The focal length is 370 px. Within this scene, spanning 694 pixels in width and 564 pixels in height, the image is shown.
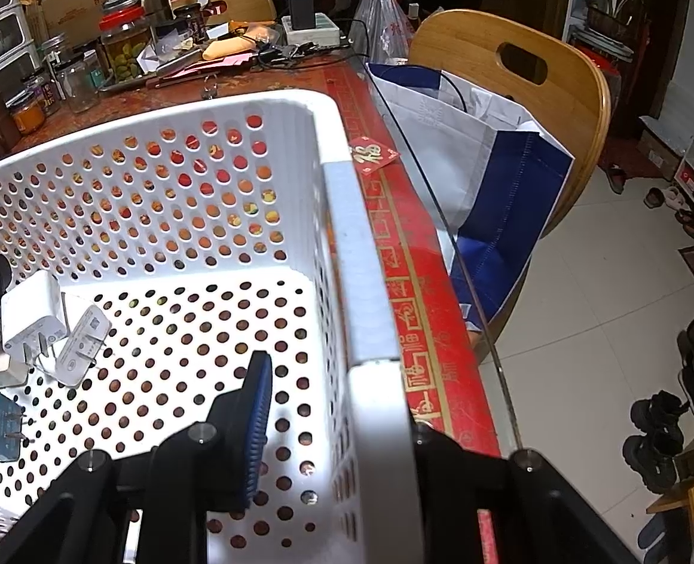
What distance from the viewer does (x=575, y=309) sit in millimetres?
1146

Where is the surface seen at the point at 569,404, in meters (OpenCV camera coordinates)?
(0.694, 0.378, 0.937)

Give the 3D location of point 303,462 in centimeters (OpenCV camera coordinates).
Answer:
(-2.0, 9.0, 16.5)

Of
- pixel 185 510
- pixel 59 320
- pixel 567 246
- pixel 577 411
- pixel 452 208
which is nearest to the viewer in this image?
pixel 185 510

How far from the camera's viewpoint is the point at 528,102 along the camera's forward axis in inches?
17.62

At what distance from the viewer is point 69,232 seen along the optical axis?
192 millimetres

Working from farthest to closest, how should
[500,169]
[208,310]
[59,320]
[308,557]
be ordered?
[500,169] > [208,310] > [59,320] > [308,557]

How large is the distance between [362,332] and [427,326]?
0.16 m

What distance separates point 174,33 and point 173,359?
62.3 cm

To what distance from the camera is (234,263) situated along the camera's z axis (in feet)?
0.76

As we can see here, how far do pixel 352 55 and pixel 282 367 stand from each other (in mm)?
549

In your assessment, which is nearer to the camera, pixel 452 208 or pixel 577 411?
pixel 452 208

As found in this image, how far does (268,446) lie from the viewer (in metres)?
0.17

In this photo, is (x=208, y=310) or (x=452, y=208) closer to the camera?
(x=208, y=310)

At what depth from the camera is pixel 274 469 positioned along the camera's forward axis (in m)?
0.16

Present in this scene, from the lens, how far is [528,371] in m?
1.01

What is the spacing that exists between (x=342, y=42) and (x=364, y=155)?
380 mm

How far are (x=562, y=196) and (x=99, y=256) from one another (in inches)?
19.57

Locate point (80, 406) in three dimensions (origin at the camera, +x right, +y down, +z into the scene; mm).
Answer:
(-162, 80, 174)

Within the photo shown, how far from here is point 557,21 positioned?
1.31 meters

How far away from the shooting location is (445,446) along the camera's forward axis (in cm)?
7.6

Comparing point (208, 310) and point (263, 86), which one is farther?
point (263, 86)

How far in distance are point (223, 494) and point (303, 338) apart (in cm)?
14.5
